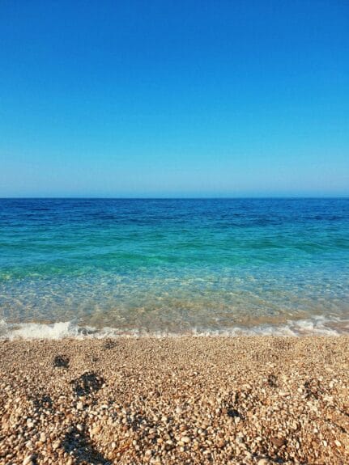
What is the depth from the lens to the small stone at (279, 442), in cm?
293.0
